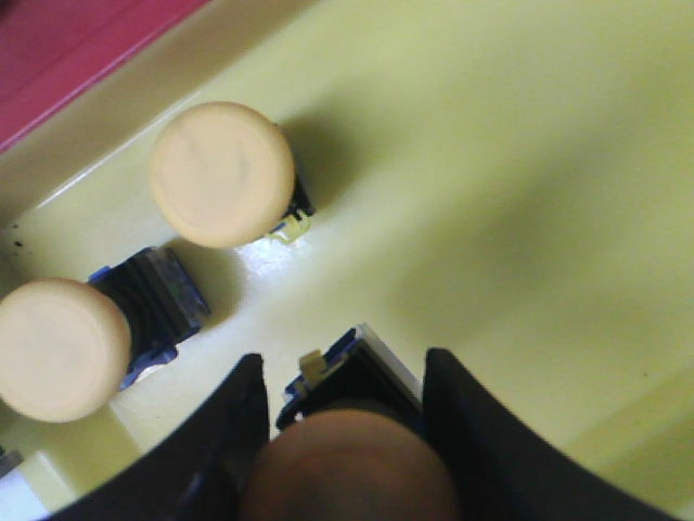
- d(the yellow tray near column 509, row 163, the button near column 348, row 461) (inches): 6.2
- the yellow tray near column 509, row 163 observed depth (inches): 8.4
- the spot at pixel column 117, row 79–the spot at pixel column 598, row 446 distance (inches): 9.1
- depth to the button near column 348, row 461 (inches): 3.4
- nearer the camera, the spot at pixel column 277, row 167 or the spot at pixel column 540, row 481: spot at pixel column 540, row 481
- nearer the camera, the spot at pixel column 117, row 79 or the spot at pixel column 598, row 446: spot at pixel column 117, row 79
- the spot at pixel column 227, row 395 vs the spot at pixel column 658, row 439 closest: spot at pixel column 227, row 395
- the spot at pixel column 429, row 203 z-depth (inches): 8.5
